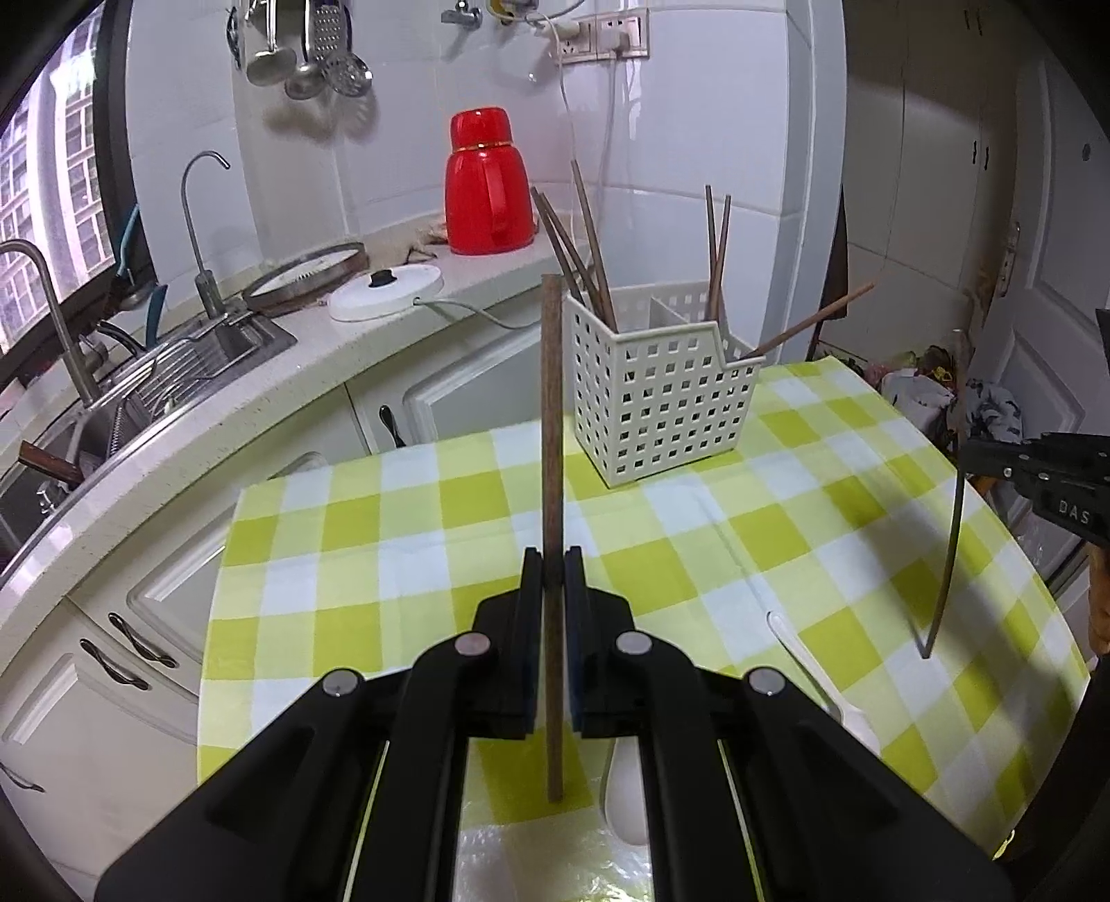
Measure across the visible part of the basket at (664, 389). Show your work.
True size ≈ 15.9 cm
Edges: (658, 284), (676, 466)
Size in the image = √((676 − 658)² + (466 − 284)²) = 183 px
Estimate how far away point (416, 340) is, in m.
0.466
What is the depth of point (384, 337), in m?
0.430
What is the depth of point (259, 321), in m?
0.479
